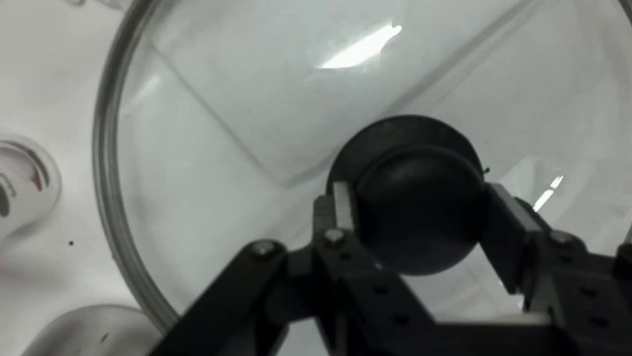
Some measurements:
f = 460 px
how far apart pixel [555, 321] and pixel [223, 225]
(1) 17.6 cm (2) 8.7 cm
(1) 17.6 cm
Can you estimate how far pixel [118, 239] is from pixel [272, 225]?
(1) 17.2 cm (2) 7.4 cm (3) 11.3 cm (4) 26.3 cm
(2) 7.4 cm
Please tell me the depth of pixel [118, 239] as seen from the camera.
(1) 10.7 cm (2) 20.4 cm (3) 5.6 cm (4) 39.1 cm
(2) 20.4 cm
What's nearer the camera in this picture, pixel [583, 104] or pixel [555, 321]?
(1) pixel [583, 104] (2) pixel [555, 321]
(2) pixel [555, 321]
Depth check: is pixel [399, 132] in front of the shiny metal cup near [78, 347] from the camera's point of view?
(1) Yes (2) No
(1) Yes
